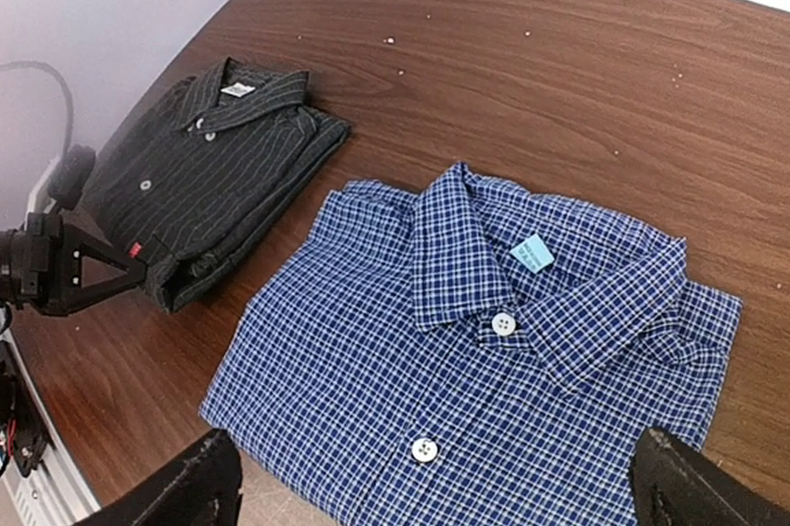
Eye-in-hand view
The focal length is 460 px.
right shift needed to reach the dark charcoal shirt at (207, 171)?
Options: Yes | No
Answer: No
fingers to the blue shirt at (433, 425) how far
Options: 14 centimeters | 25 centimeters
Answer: 14 centimeters
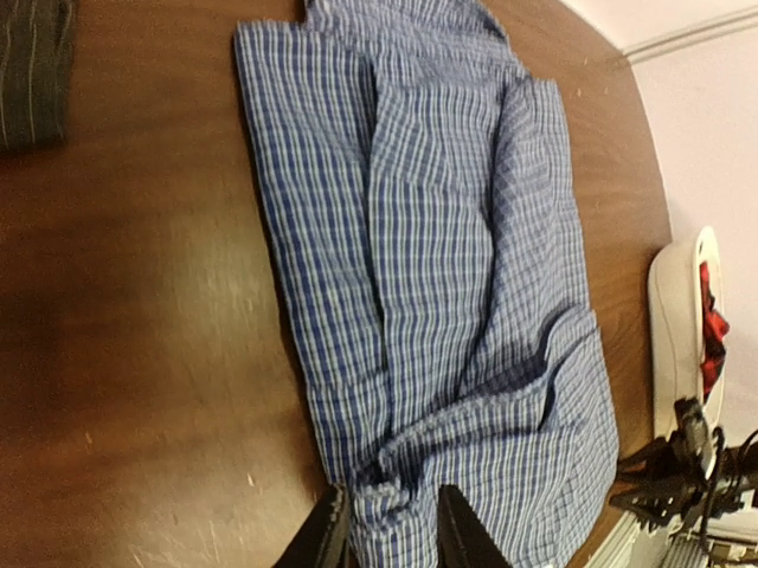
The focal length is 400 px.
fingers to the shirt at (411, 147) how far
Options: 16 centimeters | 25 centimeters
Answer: 16 centimeters
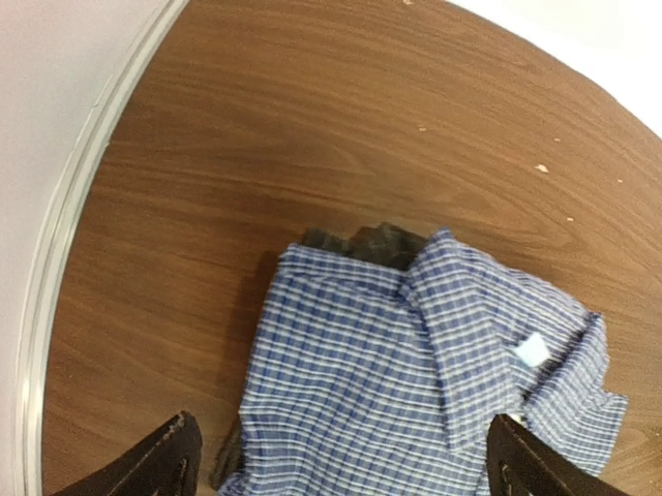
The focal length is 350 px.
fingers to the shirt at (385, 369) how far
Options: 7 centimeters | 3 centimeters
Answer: 7 centimeters
